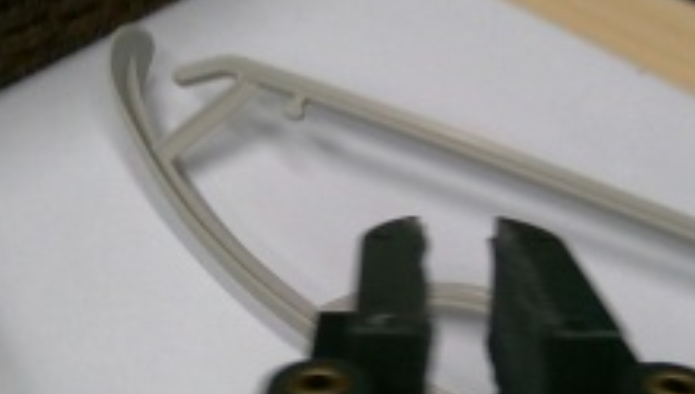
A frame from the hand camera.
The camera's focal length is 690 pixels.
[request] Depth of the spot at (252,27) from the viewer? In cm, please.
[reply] 34.4 centimetres
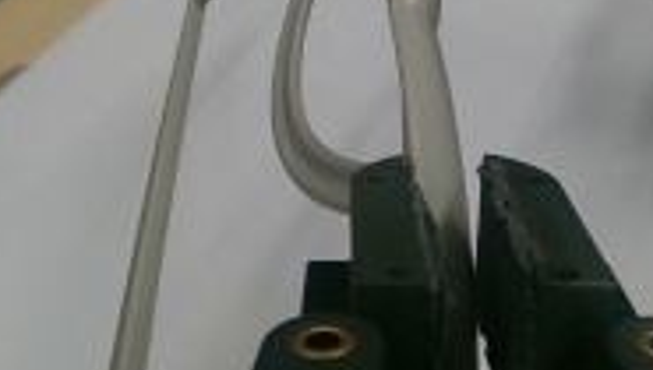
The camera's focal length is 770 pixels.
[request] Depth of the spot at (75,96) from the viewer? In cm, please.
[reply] 45.2 centimetres
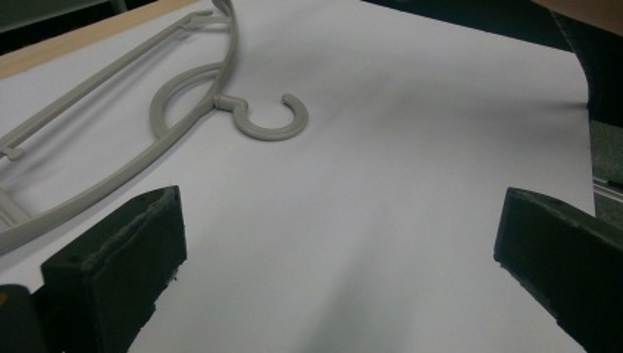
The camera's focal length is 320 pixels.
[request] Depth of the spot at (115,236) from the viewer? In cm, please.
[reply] 6.2 centimetres
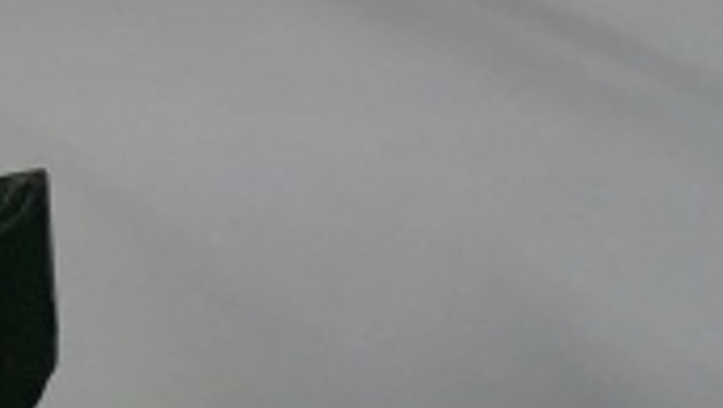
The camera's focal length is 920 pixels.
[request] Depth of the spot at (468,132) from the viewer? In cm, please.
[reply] 23.5 centimetres
